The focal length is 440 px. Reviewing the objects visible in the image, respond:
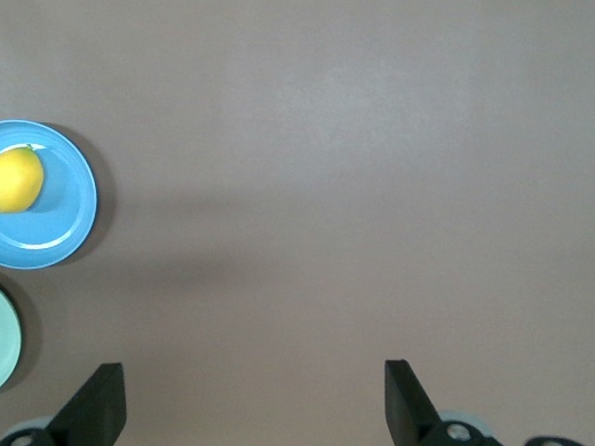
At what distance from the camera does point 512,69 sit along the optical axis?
0.595 m

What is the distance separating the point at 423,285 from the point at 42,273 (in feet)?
1.790

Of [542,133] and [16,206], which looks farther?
[542,133]

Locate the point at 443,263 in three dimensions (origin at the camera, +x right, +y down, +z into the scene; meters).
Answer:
(0.207, 0.057, 0.639)

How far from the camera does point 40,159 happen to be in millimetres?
586

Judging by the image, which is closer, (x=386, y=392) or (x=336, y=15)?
(x=386, y=392)

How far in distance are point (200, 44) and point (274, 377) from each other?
19.00 inches

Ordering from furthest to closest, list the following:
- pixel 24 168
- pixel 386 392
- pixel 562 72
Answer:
pixel 562 72, pixel 24 168, pixel 386 392

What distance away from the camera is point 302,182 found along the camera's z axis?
61.2 centimetres

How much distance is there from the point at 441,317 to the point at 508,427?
0.207m

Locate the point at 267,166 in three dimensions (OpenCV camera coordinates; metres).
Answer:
(-0.042, -0.078, 0.606)

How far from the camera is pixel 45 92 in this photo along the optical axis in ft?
1.898

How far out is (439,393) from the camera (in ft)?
2.202

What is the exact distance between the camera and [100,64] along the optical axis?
0.575 meters

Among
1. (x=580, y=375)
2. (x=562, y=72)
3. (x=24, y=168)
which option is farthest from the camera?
(x=580, y=375)

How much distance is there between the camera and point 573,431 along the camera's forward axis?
68.9 cm

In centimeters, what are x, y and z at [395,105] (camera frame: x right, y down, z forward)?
(13.2, -15.9, 59.8)

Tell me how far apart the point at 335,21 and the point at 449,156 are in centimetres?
23.8

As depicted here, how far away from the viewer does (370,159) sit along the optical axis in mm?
609

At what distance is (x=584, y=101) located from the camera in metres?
0.605

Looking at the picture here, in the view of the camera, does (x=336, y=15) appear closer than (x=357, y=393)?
Yes

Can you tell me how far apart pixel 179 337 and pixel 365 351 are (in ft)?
0.894

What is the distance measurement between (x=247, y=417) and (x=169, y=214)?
32.5 centimetres
